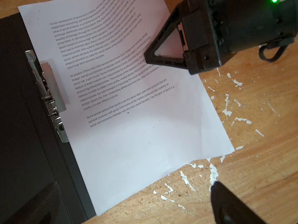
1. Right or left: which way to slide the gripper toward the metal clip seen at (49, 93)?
left
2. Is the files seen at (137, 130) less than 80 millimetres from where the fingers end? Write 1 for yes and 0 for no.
0
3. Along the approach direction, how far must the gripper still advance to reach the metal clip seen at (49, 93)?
6.1 inches
